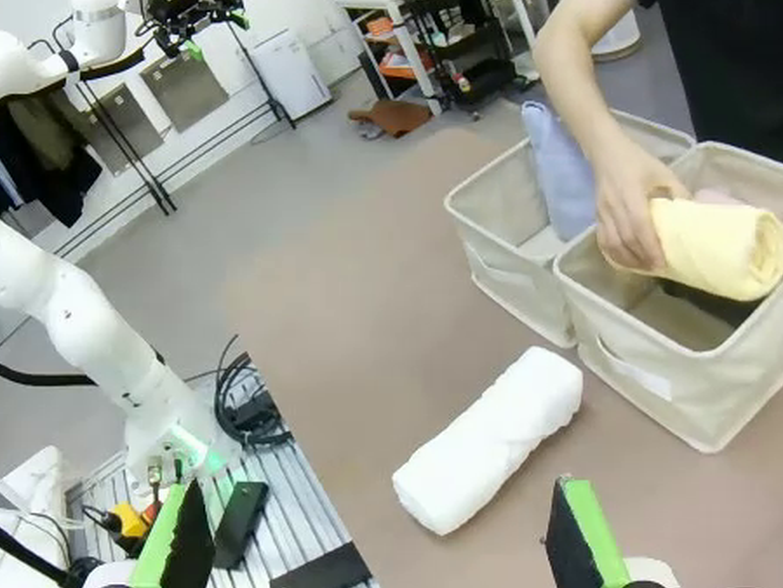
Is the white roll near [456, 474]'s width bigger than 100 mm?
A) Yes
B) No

B) No

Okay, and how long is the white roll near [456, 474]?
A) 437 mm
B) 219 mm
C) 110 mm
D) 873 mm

B) 219 mm

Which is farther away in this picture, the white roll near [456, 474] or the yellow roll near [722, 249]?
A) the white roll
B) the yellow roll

A) the white roll

